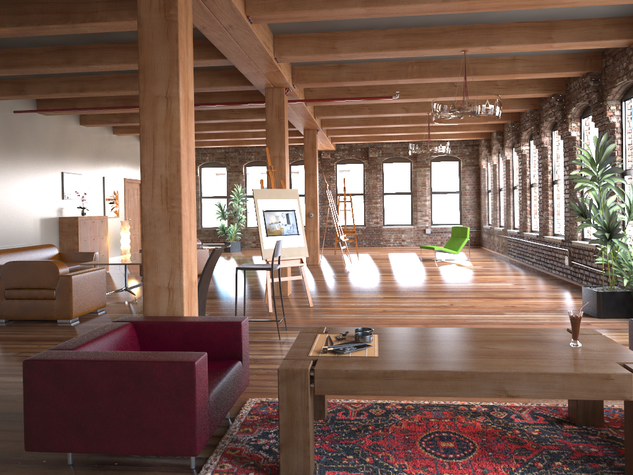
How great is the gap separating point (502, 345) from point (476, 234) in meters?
14.4

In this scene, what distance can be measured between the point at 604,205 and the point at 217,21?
15.9 ft

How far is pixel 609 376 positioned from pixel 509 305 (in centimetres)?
484

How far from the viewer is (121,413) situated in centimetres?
258

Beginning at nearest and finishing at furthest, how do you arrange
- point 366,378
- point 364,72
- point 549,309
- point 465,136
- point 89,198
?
point 366,378, point 549,309, point 364,72, point 89,198, point 465,136

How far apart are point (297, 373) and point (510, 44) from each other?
5153 mm

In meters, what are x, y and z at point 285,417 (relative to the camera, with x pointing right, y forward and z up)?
(-0.14, 2.56, -0.96)

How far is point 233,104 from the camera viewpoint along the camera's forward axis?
29.4ft

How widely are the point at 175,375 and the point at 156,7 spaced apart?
2.47m

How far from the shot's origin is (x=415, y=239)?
55.8 feet

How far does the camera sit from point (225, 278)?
1040cm

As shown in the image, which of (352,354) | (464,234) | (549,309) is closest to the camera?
(352,354)

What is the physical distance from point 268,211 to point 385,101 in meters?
3.52

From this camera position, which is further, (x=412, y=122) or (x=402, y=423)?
(x=412, y=122)

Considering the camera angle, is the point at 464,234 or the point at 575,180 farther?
the point at 464,234

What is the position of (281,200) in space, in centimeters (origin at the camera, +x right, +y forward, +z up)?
(-47, 735, 15)

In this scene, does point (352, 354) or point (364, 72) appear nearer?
point (352, 354)

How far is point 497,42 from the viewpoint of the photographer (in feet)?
20.7

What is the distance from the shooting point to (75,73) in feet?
27.2

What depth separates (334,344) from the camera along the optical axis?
2993mm

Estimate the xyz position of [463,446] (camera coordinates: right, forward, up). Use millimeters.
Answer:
(779, 2893, -1239)

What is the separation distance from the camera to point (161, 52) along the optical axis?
12.1 feet

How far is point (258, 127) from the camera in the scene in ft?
41.2
